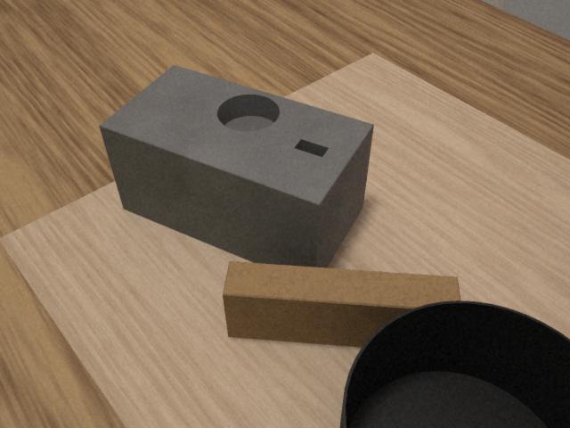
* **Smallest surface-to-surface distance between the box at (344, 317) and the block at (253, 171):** 1.7 cm
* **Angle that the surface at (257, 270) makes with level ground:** 0 deg
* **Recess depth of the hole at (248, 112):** 1.8 cm
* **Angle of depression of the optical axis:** 46 deg
